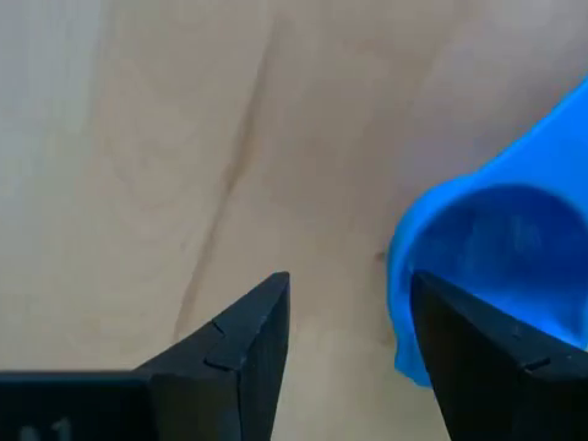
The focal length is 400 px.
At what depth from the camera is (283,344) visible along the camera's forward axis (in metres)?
0.090

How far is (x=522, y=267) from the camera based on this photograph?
0.346ft

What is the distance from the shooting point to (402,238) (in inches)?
4.04

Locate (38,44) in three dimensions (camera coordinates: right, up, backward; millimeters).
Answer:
(-77, 53, -125)

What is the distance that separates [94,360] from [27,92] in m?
0.105

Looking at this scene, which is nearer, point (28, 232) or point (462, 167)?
point (462, 167)

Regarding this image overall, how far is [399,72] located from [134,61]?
0.262 feet

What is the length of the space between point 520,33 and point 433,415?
0.469 ft

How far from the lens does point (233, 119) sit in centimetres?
12.5

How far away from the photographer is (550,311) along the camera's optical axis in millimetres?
107

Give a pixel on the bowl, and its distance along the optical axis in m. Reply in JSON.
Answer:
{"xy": [506, 250], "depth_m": 0.105}

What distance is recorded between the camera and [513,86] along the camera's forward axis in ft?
0.366

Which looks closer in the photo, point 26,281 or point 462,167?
point 462,167

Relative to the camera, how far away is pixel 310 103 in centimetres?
12.1

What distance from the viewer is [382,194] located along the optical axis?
128mm

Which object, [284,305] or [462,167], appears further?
[462,167]

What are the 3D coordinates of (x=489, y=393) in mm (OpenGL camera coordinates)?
(34, -30, -67)

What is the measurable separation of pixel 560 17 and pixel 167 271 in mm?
148
